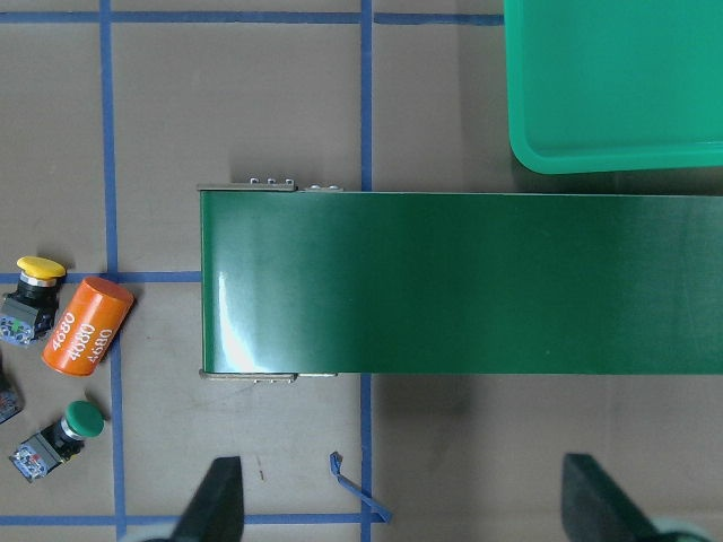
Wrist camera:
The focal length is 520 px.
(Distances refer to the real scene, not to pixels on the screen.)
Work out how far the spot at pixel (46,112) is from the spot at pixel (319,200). 28.1 cm.
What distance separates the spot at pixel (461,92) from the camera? 49.1 cm.
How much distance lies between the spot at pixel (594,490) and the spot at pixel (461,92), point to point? 42.8 cm.
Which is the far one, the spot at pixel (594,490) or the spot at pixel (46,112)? The spot at pixel (46,112).
